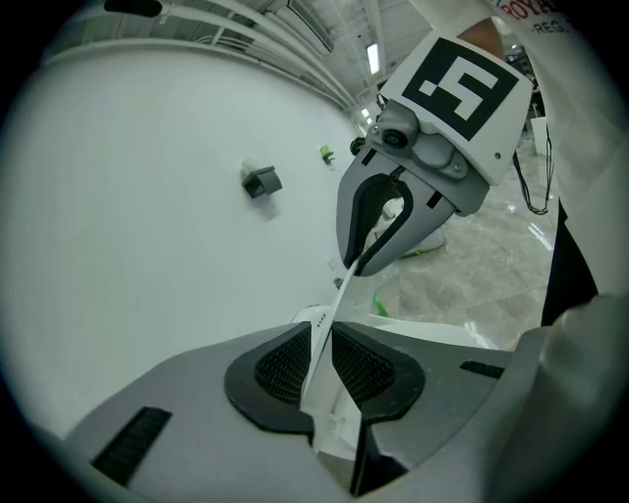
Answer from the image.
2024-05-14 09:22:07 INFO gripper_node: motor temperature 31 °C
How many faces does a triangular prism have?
Five
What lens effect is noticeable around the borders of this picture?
Fisheye distortion with dark corners
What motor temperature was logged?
31 °C
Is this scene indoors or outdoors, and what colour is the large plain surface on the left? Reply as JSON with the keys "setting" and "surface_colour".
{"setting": "indoors", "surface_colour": "white"}
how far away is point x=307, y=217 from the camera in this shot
From the lens, point x=307, y=217 is about 40.6 in away.
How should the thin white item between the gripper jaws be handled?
Hold it gently but steadily with the jaws so that it doesn't bend or slip.
